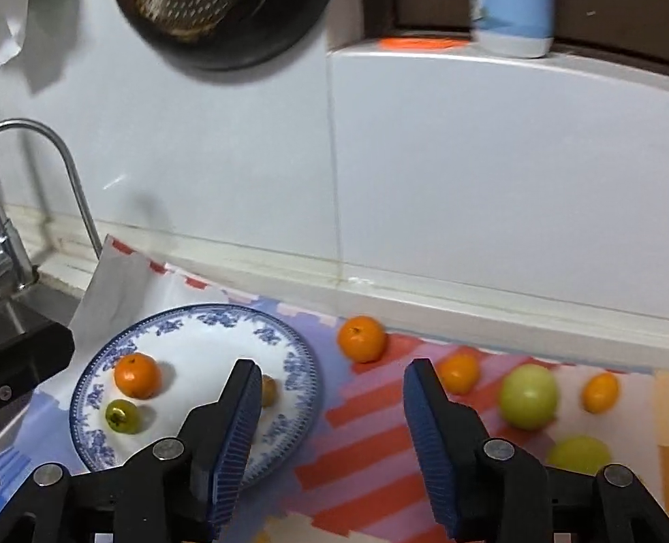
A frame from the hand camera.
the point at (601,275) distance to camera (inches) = 11.5
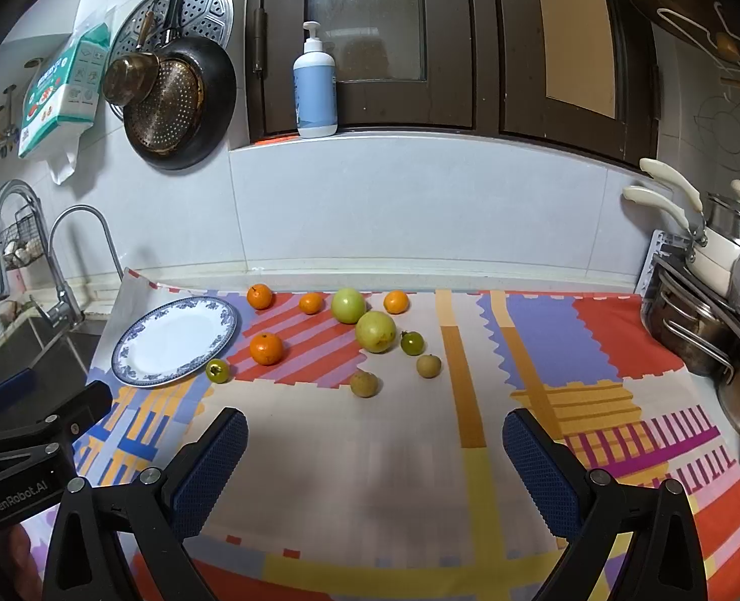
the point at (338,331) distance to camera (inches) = 16.6
